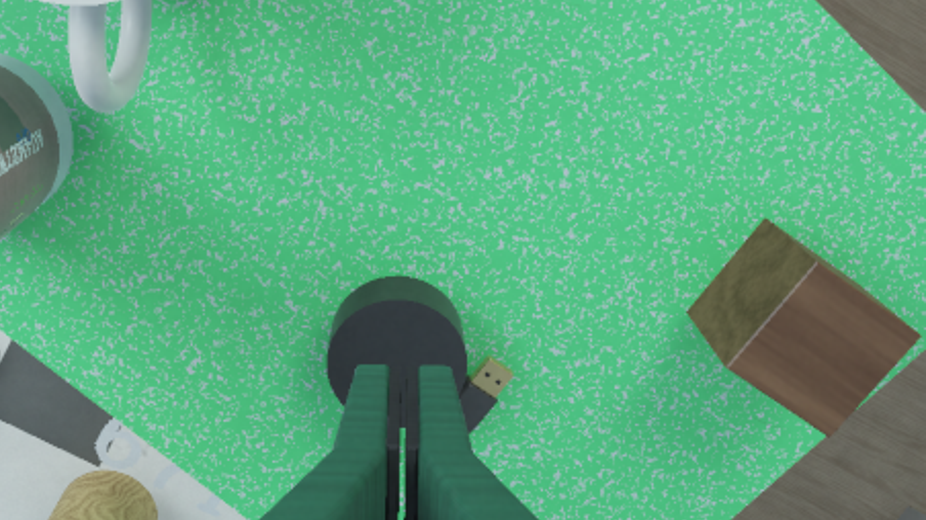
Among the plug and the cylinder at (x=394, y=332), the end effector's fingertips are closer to the cylinder.
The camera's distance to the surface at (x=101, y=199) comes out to 35.7 cm.
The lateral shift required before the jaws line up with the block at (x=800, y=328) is 13.2 cm right.
